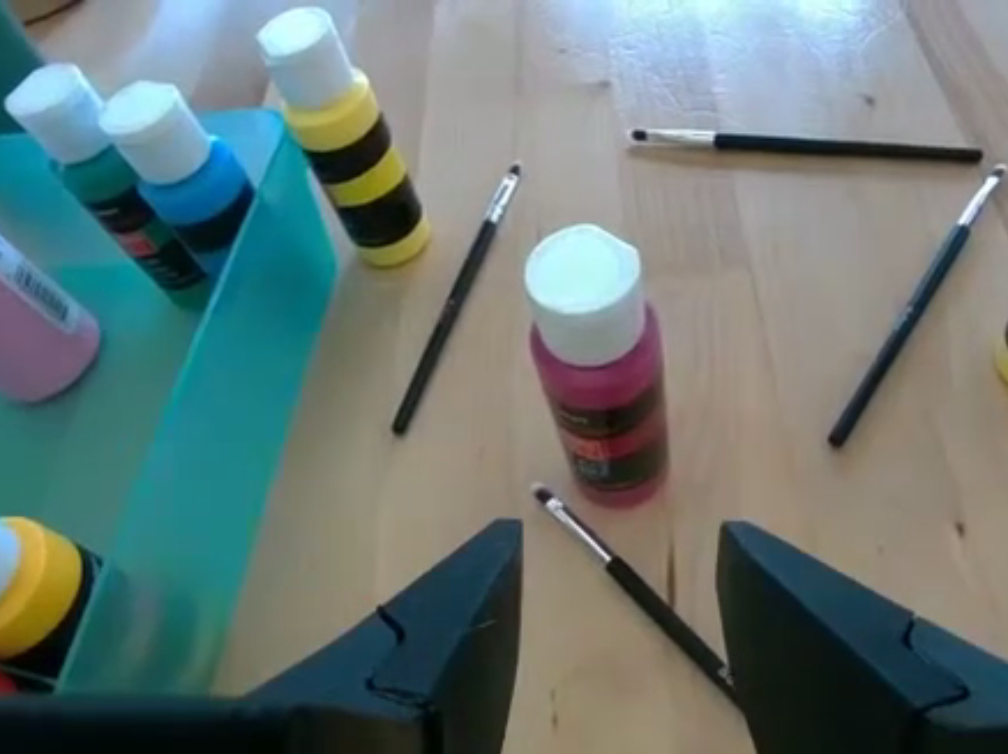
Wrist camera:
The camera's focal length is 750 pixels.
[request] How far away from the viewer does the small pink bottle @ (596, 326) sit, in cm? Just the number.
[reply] 16.9
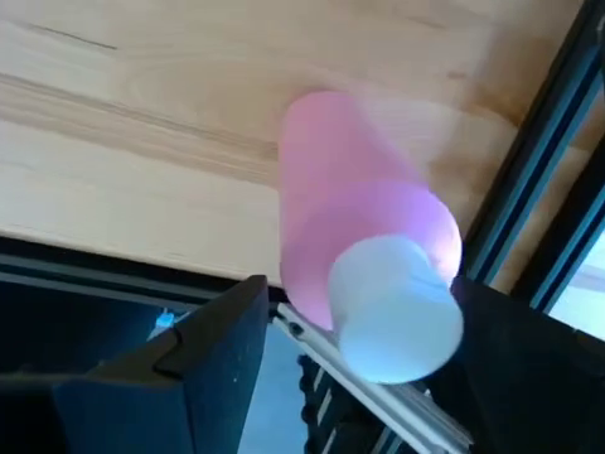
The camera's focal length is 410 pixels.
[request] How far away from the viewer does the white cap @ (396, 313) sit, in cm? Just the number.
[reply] 8.3
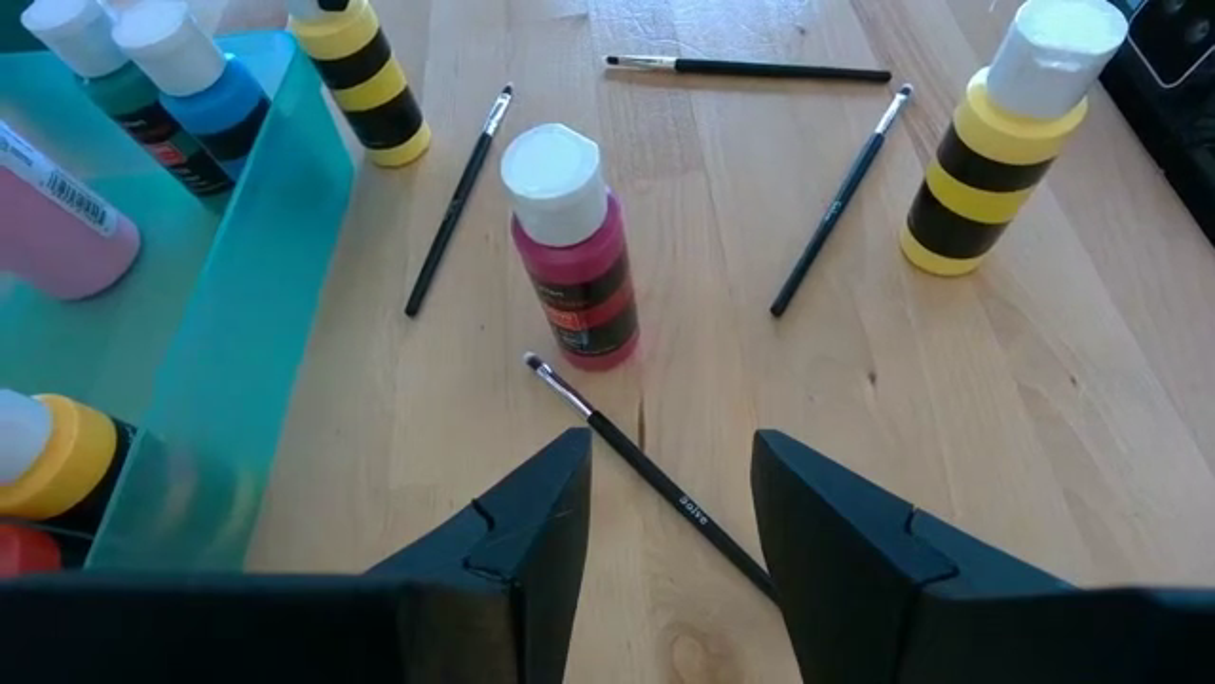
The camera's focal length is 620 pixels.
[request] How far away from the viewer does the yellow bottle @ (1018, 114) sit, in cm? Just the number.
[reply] 17.9
